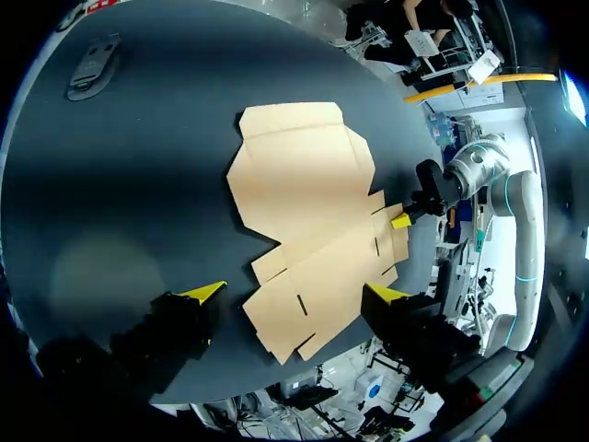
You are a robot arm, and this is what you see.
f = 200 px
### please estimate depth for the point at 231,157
21.3 centimetres.

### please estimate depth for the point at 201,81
18.2 centimetres.

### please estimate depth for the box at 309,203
27.2 centimetres.

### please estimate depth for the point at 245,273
22.5 centimetres.

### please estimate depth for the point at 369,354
168.0 centimetres.

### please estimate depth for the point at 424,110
261.3 centimetres.

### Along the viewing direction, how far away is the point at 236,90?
20.9 centimetres.

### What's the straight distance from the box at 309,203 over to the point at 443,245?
239.0 centimetres.

